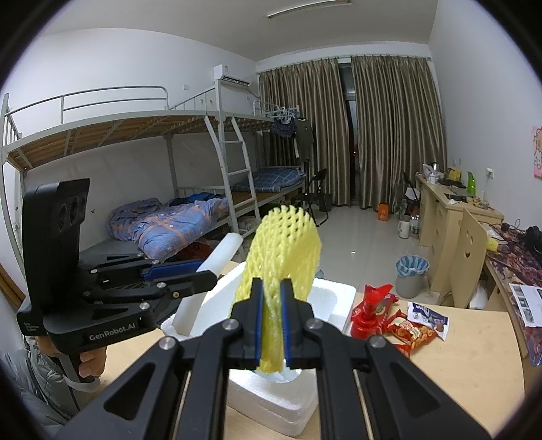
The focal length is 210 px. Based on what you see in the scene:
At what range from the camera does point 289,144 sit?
3554 millimetres

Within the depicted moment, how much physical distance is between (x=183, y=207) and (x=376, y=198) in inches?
111.81

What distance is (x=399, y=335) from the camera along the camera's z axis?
0.946 ft

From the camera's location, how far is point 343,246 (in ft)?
7.118

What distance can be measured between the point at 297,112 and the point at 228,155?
1.364 meters

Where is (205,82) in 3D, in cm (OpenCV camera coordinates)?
(-98.7, -223.5, 244.3)

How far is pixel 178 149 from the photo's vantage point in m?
2.371

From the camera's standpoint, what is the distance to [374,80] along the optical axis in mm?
2304

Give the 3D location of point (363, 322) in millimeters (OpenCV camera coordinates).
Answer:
(91, 91, 176)

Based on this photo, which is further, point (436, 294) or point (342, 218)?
point (342, 218)

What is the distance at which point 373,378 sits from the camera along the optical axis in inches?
2.00

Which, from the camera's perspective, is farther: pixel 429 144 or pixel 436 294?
pixel 429 144

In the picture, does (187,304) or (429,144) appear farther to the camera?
(429,144)

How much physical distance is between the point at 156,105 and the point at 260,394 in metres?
2.887

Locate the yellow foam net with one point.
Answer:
(285, 247)

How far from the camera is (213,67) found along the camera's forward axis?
2454 millimetres

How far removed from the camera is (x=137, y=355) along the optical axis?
29.5cm

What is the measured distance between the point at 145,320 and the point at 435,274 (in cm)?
176.0
